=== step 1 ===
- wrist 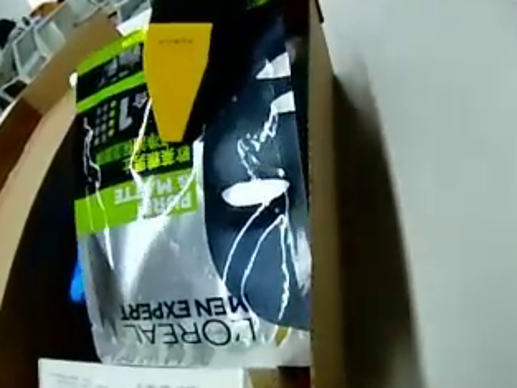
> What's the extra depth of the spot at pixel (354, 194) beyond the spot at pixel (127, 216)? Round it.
~6 centimetres.
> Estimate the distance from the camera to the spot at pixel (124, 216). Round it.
~14 centimetres.
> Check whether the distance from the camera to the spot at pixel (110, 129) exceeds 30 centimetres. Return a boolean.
False
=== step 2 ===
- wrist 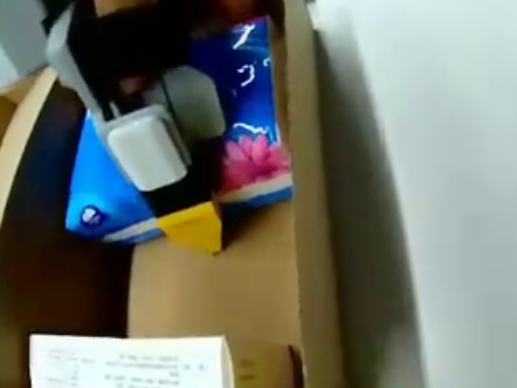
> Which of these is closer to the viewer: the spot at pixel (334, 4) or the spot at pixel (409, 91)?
The spot at pixel (409, 91).
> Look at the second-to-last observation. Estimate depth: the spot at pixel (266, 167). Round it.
~13 centimetres.
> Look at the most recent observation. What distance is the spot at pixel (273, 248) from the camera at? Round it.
~17 centimetres.
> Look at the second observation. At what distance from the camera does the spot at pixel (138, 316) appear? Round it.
~19 centimetres.
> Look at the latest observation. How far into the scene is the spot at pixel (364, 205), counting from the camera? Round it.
~17 centimetres.
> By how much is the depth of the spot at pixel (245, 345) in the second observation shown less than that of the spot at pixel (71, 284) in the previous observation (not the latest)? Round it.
6 centimetres.
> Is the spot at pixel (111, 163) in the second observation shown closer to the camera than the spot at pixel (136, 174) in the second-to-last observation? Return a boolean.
False
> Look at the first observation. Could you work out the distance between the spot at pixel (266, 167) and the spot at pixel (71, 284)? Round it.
~13 centimetres.
